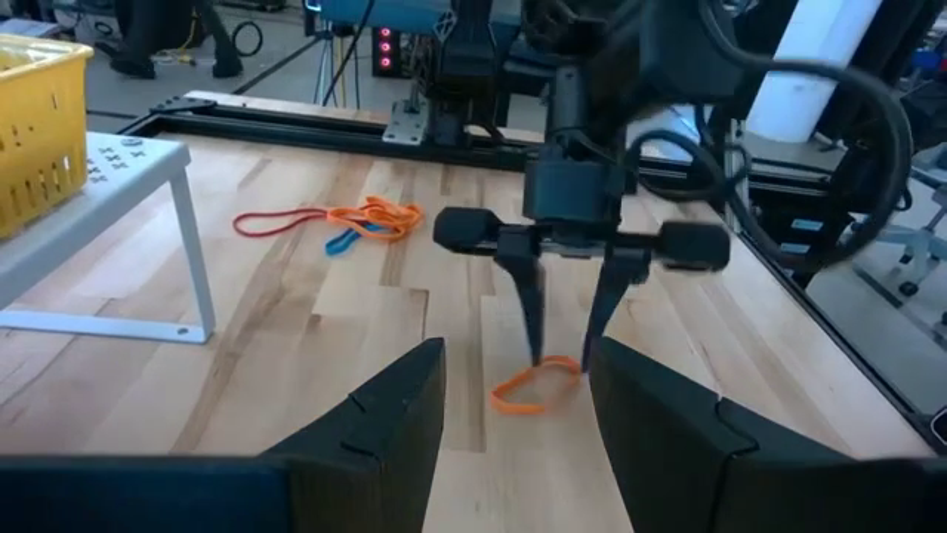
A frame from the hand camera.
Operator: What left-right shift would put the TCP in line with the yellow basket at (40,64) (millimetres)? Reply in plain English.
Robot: The side-to-side move that centers the gripper on the yellow basket at (40,64) is 168 millimetres to the left.
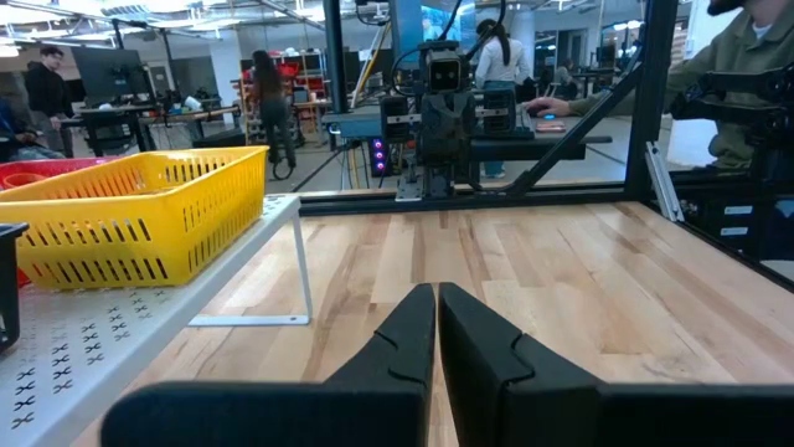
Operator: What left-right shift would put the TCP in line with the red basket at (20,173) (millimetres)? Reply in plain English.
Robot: The side-to-side move that centers the gripper on the red basket at (20,173) is 328 millimetres to the left.
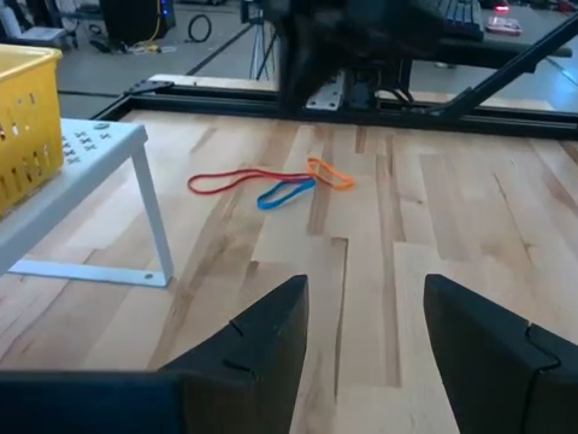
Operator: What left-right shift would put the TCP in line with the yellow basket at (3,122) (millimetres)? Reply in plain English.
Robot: The side-to-side move that centers the gripper on the yellow basket at (3,122) is 148 millimetres to the left.
